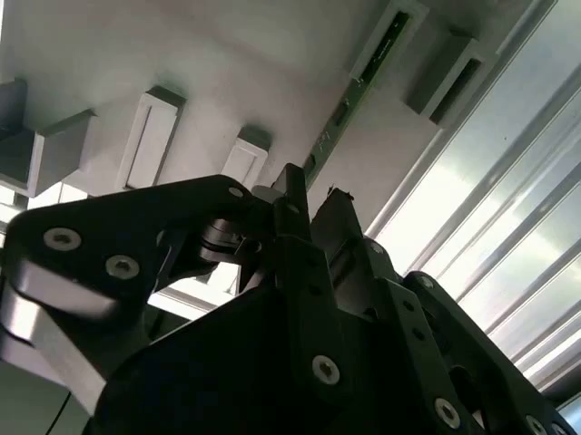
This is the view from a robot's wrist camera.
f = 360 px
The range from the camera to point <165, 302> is 25.3 cm.
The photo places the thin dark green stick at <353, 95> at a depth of 16.4 cm.
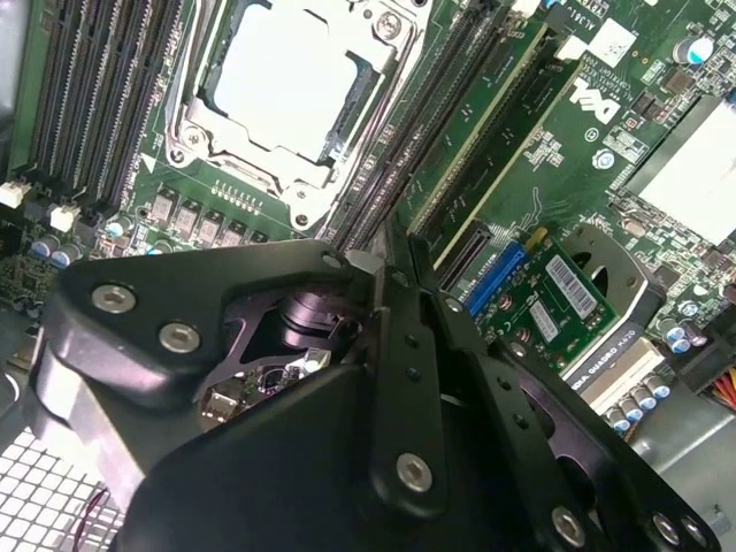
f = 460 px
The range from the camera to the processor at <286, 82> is 16.2 cm.
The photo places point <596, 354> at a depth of 14.0 cm.
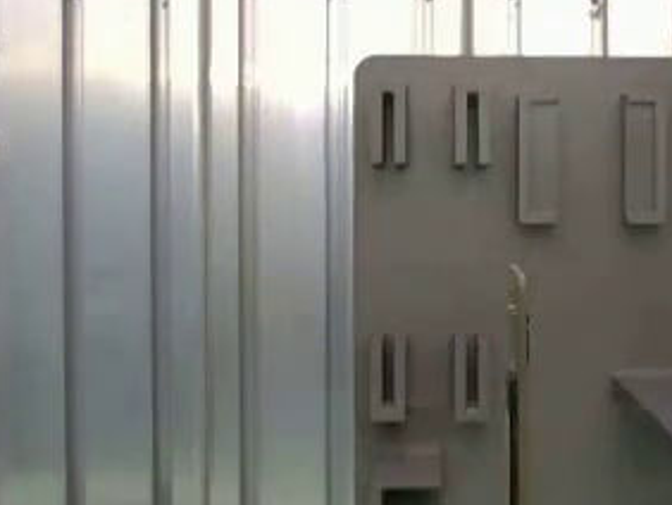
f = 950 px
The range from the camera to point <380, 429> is 43.0 cm.
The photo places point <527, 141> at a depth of 40.5 cm.
